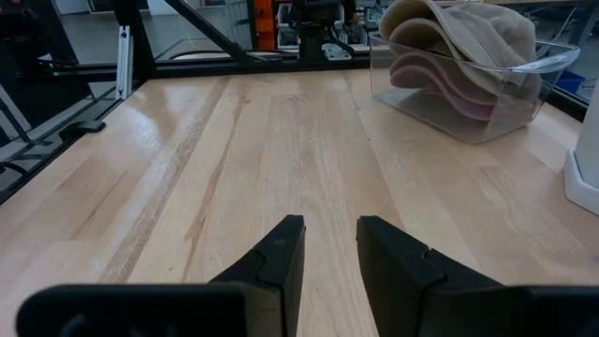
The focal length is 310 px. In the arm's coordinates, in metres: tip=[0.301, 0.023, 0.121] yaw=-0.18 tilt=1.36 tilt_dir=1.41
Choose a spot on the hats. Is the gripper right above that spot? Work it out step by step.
Hats: at (460, 47)
Spot straight below the gripper: below the picture
Error right in the picture ≈ 0.167 m
Error up in the picture ≈ 0.283 m
Picture right, in the arm's axes = (cos(yaw), sin(yaw)) = (cos(-0.18), sin(-0.18)) = (0.984, -0.179)
Picture up, in the arm's axes = (-sin(yaw), cos(yaw)) = (0.179, 0.984)
Move = error right * picture right + error up * picture up = 0.167 * (0.984, -0.179) + 0.283 * (0.179, 0.984) = (0.215, 0.249) m
Target = tip + move = (0.301, 0.023) + (0.215, 0.249) = (0.516, 0.272) m
Distance to move = sqrt(0.215^2 + 0.249^2) = 0.329 m
Lined up (within 0.02 m)? 0.329 >= 0.02, so no
